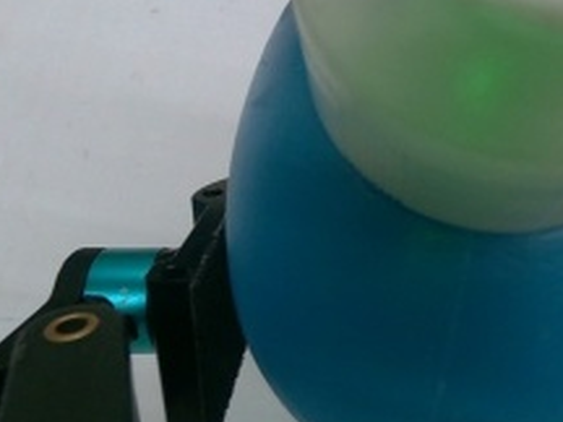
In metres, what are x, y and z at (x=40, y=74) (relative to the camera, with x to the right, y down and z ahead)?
(-0.112, -0.065, 0.277)

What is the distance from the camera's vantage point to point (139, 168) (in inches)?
9.93

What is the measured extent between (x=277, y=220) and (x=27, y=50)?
10.85 inches

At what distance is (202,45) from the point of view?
10.66 inches

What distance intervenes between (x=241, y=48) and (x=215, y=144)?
51mm

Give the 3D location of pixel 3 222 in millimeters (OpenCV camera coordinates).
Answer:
(-114, 4, 252)

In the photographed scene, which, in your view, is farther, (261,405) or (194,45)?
(194,45)

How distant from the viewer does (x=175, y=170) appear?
0.25 m

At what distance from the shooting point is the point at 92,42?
27.9 cm

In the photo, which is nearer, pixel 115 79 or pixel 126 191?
pixel 126 191

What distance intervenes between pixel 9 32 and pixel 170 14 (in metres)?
0.08

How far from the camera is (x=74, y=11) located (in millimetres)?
287

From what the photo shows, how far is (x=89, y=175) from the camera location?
0.25 metres

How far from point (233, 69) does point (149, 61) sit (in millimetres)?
40

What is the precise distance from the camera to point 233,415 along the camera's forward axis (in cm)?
21.2

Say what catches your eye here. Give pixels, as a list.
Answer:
- bottle [452,324]

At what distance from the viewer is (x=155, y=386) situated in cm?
22.0

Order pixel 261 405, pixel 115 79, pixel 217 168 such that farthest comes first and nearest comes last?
pixel 115 79 → pixel 217 168 → pixel 261 405
